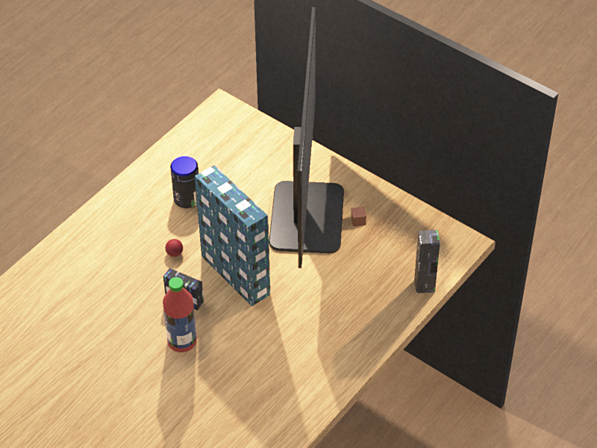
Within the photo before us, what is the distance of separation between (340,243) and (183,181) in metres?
0.40

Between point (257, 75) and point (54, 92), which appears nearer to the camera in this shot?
point (257, 75)

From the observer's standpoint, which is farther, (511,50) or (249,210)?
(511,50)

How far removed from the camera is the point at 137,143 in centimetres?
501.7

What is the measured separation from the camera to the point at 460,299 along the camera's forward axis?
4104 millimetres

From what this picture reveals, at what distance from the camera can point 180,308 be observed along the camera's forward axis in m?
3.25

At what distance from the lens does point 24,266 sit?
3.52 metres

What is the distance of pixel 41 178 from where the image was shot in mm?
4917

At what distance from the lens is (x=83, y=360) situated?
3.35 meters

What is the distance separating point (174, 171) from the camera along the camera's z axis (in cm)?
355.3

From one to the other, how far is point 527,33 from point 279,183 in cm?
198.0

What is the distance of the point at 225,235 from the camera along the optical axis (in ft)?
11.01

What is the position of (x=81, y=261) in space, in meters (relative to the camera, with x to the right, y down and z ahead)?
(-0.508, 0.088, 3.532)

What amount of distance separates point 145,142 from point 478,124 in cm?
170.1

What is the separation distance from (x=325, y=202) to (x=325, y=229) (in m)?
0.09

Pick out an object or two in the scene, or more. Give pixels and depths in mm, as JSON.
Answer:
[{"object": "box", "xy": [233, 235], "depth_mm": 3318}]

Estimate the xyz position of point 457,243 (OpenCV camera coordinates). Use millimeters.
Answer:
(377, 45, 3563)
